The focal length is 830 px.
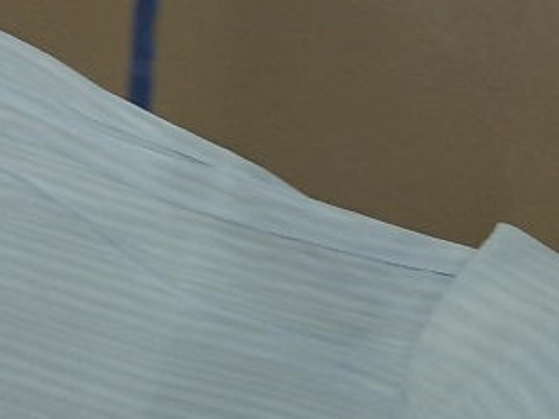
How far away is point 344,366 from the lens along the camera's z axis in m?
0.296

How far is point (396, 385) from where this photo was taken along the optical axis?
0.291 metres

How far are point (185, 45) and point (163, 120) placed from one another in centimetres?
3.0

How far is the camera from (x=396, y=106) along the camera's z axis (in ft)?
1.003

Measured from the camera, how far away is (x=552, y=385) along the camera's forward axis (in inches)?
8.60

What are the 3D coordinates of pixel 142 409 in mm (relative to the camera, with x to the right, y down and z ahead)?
(-50, 74, 309)

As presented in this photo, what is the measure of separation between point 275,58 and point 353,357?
0.116m

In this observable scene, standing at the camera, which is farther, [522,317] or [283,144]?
[283,144]

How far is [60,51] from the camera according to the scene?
0.331 m

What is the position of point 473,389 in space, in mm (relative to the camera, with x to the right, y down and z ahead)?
(53, 49, 221)

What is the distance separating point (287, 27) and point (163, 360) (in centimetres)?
13.4

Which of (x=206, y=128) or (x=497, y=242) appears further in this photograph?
(x=206, y=128)

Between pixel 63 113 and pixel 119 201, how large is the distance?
0.136 feet

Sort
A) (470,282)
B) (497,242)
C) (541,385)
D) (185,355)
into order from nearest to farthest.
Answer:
(541,385) → (470,282) → (497,242) → (185,355)

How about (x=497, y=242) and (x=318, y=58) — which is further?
(x=318, y=58)

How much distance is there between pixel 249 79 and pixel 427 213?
0.277ft

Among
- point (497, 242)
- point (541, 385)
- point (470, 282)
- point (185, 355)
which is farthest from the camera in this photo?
point (185, 355)

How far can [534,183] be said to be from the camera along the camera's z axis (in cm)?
29.5

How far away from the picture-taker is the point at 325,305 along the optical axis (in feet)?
0.990

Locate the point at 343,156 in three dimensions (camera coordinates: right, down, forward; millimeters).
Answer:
(24, -20, 308)

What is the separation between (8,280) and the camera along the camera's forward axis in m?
0.324

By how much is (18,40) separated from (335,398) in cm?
18.6

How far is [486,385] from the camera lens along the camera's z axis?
0.221 metres
